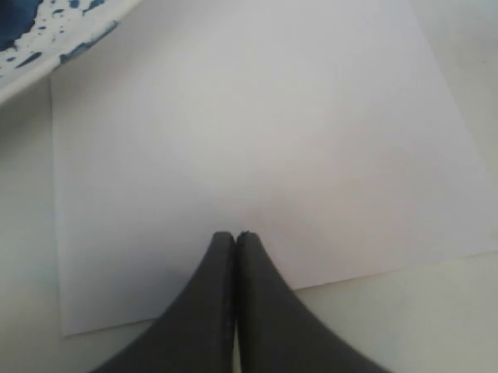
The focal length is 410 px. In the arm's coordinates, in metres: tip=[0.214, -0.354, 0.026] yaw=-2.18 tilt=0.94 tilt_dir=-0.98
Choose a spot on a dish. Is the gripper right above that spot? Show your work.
Dish: at (37, 19)
Spot straight below the gripper: (220, 271)
Error right in the image ≈ -0.065 m
Error up in the image ≈ 0.060 m
Image right, in the arm's axes = (cos(yaw), sin(yaw)) = (cos(-2.18), sin(-2.18)) = (-0.572, -0.820)
Image up, in the arm's axes = (-sin(yaw), cos(yaw)) = (0.820, -0.572)
Move = error right · image right + error up · image up = -0.065 · (-0.572, -0.820) + 0.060 · (0.820, -0.572) = (0.086, 0.019) m
Target = tip + move = (0.214, -0.354) + (0.086, 0.019) = (0.300, -0.335) m
Length of the move = √(0.086² + 0.019²) = 0.088 m
Lined up (within 0.02 m)? 0.088 ≥ 0.02, so no
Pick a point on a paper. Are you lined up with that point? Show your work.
Paper: at (278, 106)
Spot straight below the gripper: (220, 271)
Error right in the image ≈ 0.026 m
Error up in the image ≈ 0.071 m
Image right, in the arm's axes = (cos(yaw), sin(yaw)) = (cos(-2.18), sin(-2.18)) = (-0.572, -0.820)
Image up, in the arm's axes = (-sin(yaw), cos(yaw)) = (0.820, -0.572)
Move = error right · image right + error up · image up = 0.026 · (-0.572, -0.820) + 0.071 · (0.820, -0.572) = (0.043, -0.062) m
Target = tip + move = (0.214, -0.354) + (0.043, -0.062) = (0.257, -0.416) m
Length of the move = √(0.043² + (-0.062)²) = 0.075 m
Lined up (within 0.02 m)? 0.075 ≥ 0.02, so no
